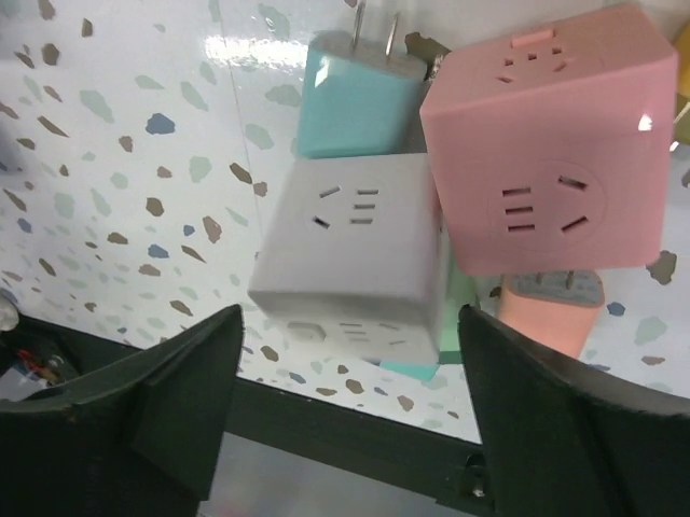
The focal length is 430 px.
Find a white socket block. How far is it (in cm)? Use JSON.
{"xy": [350, 271], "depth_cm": 12.4}
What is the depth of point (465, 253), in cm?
13.9
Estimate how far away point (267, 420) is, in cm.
40.7
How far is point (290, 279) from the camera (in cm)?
12.9
